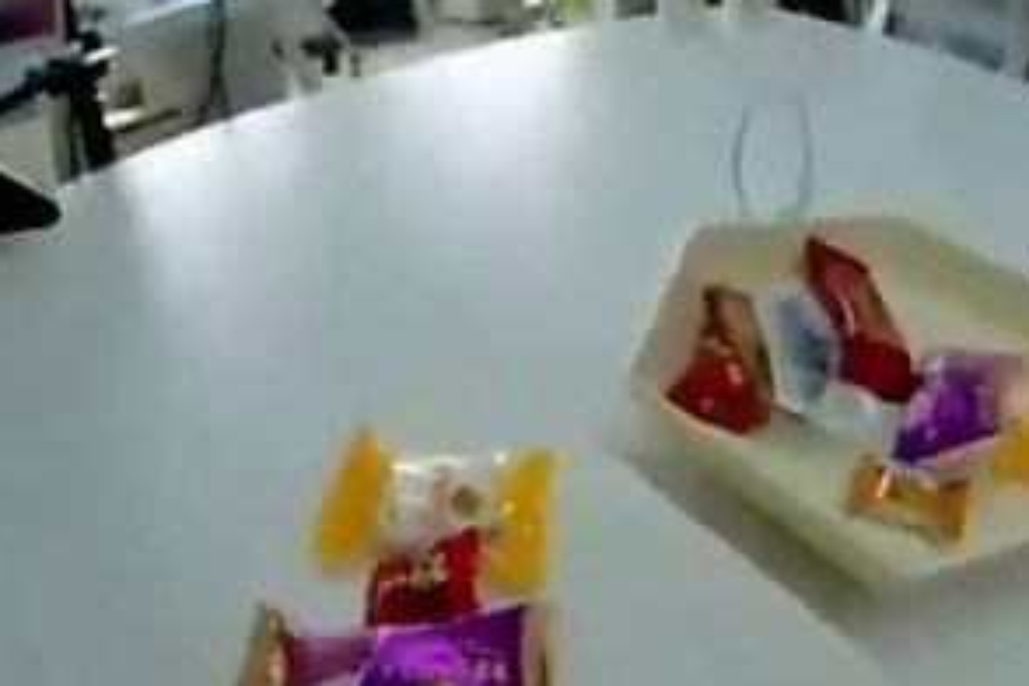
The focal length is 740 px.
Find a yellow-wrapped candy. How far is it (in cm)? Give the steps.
Position in the image: (386, 505)
Opposite edges: (325, 497), (547, 524)
Size in the image = sqrt((547 - 325)^2 + (524 - 497)^2) = 224 px
True size ≈ 7.4 cm
Depth = focal length * true size / size in the image = 740 * 7.4 / 224 = 24.4 cm
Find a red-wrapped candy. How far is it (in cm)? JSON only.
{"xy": [876, 355], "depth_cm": 26.6}
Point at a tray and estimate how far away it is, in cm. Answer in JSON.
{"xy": [953, 295], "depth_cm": 30.6}
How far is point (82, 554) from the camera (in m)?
0.240
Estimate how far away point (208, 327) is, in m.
0.356
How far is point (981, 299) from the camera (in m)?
0.295
